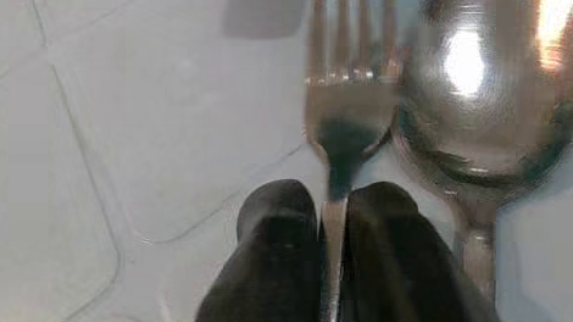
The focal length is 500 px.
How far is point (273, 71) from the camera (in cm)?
13.0
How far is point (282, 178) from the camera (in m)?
0.110
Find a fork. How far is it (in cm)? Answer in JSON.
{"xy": [350, 94], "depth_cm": 12.5}
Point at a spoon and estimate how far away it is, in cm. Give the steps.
Position in the image: (494, 70)
Endpoints: (400, 89), (570, 142)
Size in the image = sqrt((570 - 400)^2 + (142 - 89)^2) = 178 px
Real size ≈ 3.9 cm
Depth = focal length * real size / size in the image = 500 * 3.9 / 178 = 11.0 cm
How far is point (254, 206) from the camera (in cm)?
10.1
